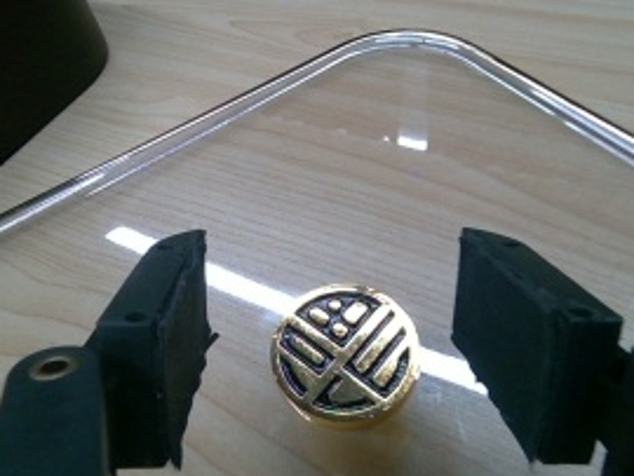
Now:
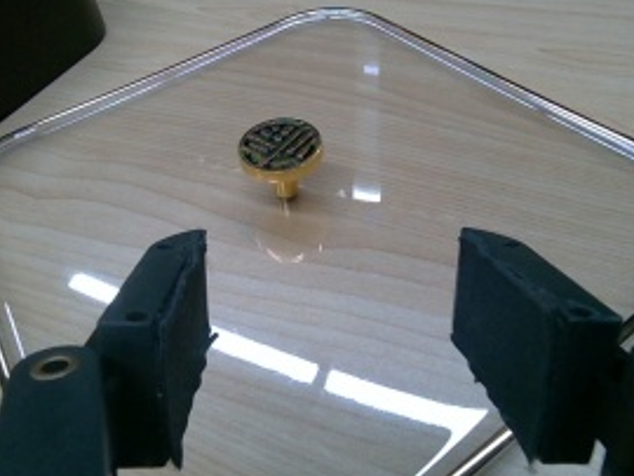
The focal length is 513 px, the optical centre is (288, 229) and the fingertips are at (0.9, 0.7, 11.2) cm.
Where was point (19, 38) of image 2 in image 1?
out of view
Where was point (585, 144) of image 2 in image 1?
out of view
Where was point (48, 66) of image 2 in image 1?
[24, 119]
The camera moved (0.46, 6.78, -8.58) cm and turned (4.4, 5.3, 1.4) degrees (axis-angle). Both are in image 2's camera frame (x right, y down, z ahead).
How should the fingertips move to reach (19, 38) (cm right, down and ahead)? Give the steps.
Match in image 1: out of view, so can't triangulate
Depth by eye ≈ 27.8 cm
Right of the camera ≈ -14.7 cm
Down from the camera ≈ -10.5 cm
From the fingertips = (right, down, depth) − fingertips = (-14.7, -10.5, 27.8) − (0.9, 0.7, 11.2) = (-15.6, -11.2, 16.6) cm
Between the fingers? no
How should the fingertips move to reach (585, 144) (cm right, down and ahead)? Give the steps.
Match in image 1: out of view, so can't triangulate
Depth by eye ≈ 22.3 cm
Right of the camera ≈ 13.1 cm
Down from the camera ≈ -3.8 cm
From the fingertips = (right, down, depth) − fingertips = (13.1, -3.8, 22.3) − (0.9, 0.7, 11.2) = (12.2, -4.5, 11.1) cm
Between the fingers? no
